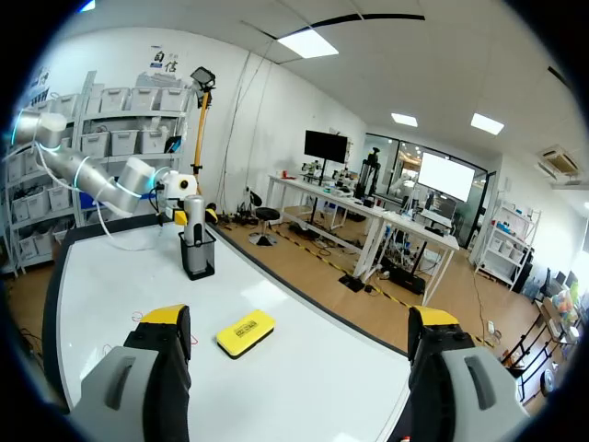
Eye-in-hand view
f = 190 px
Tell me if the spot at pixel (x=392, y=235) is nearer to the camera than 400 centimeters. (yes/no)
Yes.
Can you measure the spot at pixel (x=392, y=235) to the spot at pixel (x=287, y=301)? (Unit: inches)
101.1 inches
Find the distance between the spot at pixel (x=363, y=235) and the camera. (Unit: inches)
It's about 129.1 inches away.
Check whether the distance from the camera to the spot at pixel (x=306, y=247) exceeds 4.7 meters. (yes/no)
No.
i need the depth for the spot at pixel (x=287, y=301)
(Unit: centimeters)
Depth: 41.8 centimeters.
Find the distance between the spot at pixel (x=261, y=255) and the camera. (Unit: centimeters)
Its depth is about 206.9 centimeters.
